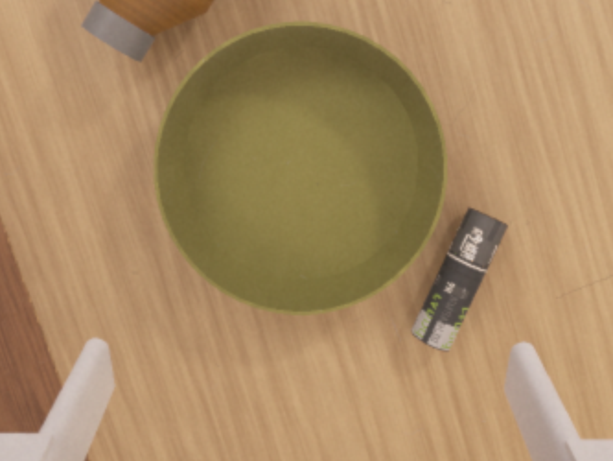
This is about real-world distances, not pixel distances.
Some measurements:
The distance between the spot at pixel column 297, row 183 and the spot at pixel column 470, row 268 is 95 mm.
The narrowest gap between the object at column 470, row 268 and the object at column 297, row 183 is 20 mm.
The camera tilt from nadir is 11 deg.
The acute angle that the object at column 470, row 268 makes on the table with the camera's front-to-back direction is 21 deg.
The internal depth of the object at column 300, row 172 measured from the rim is 35 mm.
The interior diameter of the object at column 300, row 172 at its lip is 129 mm.
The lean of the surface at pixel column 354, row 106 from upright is 90 deg.
